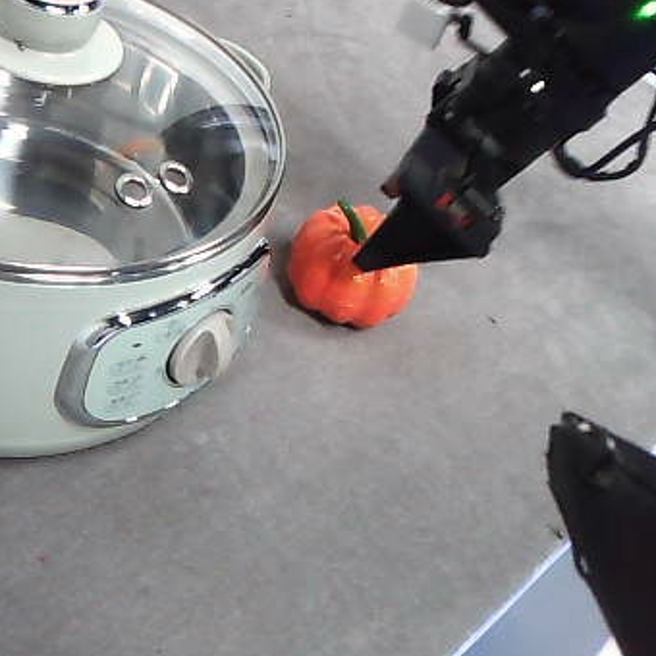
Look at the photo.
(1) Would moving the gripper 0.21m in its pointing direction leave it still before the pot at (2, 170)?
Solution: yes
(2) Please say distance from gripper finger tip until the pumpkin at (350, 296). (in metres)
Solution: The gap from the gripper tips to the pumpkin at (350, 296) is around 0.403m.
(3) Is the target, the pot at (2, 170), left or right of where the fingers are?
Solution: With the gripper as reference, the pot at (2, 170) sits to the left.
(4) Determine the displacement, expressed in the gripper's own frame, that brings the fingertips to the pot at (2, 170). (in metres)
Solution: Measured from the fingertips in the gripper frame, the pot at (2, 170) lies 0.149m to the left, 0.053m down and 0.384m forward.
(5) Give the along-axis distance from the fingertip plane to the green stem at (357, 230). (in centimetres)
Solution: The approach-axis offset between the TCP and the green stem at (357, 230) is 39.1cm.
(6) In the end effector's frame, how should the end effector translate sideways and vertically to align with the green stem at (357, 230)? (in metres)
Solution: To line the gripper up with the green stem at (357, 230) in its own frame, it should move 0.060m to the right and 0.092m down.
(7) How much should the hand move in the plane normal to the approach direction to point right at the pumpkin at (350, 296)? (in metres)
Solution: To center the pumpkin at (350, 296) on the tool axis, the gripper moves 0.055m to the right and 0.130m down.
